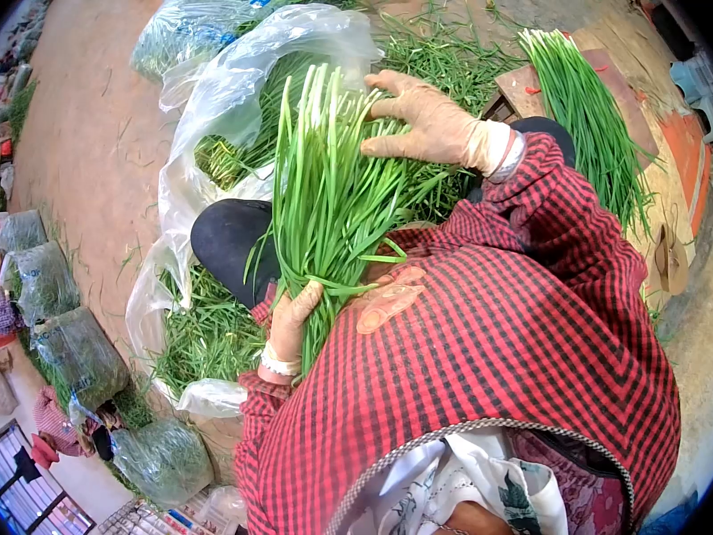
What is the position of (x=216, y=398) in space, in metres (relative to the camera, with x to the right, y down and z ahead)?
(-0.321, 0.305, 0.521)

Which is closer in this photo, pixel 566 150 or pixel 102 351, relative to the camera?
pixel 566 150

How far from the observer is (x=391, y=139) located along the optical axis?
0.253 metres

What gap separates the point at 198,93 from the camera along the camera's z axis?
0.409 metres

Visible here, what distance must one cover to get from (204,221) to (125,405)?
1.806 meters

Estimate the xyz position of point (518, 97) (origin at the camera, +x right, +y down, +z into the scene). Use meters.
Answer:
(0.304, -0.315, 0.367)

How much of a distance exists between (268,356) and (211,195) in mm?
518

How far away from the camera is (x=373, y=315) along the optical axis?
25.0cm

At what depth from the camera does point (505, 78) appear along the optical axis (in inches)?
14.36

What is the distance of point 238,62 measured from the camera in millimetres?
410

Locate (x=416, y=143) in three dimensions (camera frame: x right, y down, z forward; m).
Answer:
(0.058, -0.119, 0.240)

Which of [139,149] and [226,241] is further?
[139,149]

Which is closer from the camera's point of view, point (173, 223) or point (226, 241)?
point (226, 241)

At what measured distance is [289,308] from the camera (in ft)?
0.951

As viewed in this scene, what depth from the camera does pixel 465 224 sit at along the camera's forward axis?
409mm

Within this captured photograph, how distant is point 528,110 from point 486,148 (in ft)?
1.058

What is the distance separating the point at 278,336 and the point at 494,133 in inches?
12.21

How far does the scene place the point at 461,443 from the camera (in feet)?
0.398

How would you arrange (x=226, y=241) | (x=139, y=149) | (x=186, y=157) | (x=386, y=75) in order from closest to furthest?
1. (x=386, y=75)
2. (x=226, y=241)
3. (x=186, y=157)
4. (x=139, y=149)

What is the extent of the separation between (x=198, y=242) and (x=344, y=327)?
11.20 inches

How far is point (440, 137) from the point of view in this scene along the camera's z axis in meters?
0.226

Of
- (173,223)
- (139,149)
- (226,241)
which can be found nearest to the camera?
(226,241)

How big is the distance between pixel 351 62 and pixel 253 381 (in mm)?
634
